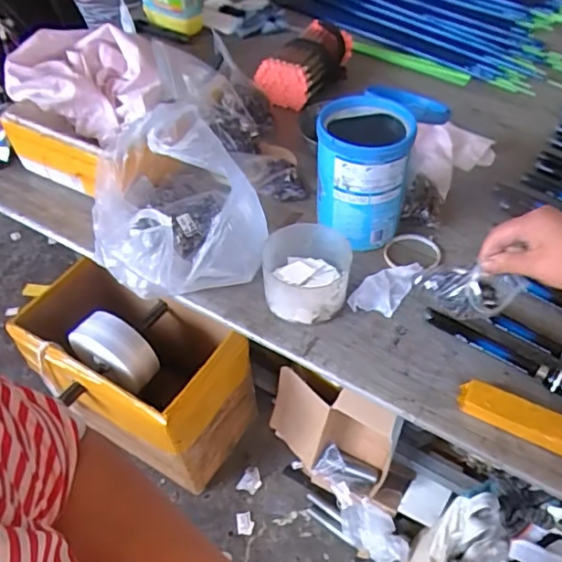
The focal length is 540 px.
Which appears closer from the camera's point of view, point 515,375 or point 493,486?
point 515,375

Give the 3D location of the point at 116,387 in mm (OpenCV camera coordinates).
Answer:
(-334, 218, 1122)

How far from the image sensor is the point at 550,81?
3.604 feet

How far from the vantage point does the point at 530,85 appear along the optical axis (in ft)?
3.60

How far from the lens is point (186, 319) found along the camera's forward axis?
130.2 cm

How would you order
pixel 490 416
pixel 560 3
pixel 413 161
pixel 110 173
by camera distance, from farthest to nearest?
pixel 560 3 > pixel 110 173 > pixel 413 161 > pixel 490 416

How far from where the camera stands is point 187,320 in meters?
1.30

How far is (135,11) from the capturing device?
5.171 ft

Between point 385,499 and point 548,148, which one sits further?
point 385,499

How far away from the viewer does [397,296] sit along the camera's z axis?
2.367 ft

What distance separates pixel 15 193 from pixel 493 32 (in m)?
1.07

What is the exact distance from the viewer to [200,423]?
1165 millimetres

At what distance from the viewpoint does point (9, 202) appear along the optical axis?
2.846 feet

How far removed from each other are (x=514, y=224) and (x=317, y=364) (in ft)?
0.97

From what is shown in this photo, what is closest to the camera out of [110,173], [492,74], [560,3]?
[110,173]

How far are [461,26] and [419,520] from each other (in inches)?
44.60

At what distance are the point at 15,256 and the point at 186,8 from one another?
43.41 inches

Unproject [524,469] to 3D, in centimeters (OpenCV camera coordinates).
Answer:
(26.6, 20.6, 56.1)

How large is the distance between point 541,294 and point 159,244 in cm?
50.8

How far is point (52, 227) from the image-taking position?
0.84 m

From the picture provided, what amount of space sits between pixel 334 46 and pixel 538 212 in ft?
2.37

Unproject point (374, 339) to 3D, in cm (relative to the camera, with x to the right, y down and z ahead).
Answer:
(12.0, 7.6, 68.3)

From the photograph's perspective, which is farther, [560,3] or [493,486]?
[560,3]
